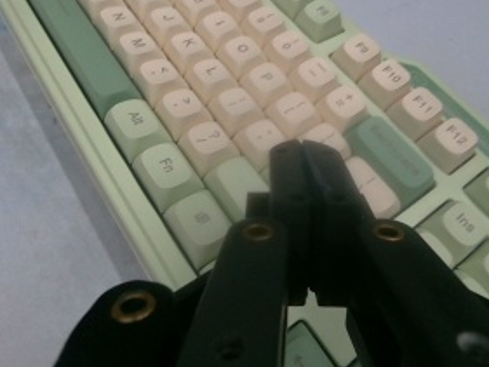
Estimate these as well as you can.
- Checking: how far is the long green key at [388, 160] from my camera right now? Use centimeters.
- Somewhere near 14.3 cm.
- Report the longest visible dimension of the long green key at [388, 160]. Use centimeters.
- Roughly 3.6 cm.
